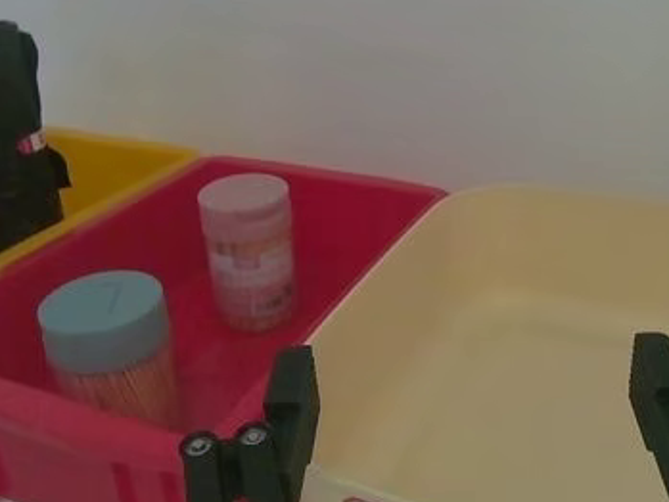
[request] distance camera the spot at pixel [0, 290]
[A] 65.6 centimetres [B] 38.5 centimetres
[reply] B
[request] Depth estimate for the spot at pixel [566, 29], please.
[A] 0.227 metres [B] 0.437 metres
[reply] B
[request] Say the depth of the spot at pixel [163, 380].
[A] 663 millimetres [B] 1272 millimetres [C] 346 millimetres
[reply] C
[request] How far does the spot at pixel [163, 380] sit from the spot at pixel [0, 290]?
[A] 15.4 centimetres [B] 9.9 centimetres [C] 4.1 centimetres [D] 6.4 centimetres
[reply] B
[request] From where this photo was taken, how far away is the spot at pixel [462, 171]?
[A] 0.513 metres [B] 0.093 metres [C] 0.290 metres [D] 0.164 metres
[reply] A
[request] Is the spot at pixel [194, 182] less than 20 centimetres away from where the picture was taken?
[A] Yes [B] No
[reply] B
